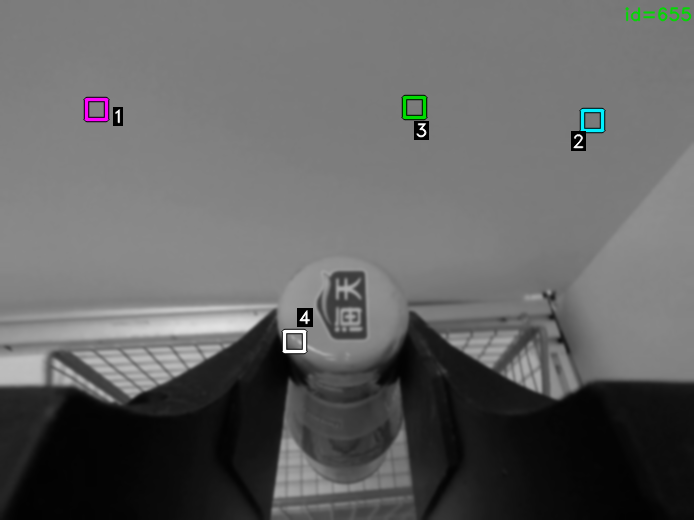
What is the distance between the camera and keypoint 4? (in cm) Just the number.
10.1
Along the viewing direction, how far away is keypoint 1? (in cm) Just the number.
26.5
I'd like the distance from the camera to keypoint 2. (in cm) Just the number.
30.0
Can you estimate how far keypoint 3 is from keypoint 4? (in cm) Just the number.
22.4
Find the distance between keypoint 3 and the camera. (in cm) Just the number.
28.1
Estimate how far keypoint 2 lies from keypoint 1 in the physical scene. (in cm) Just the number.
33.3
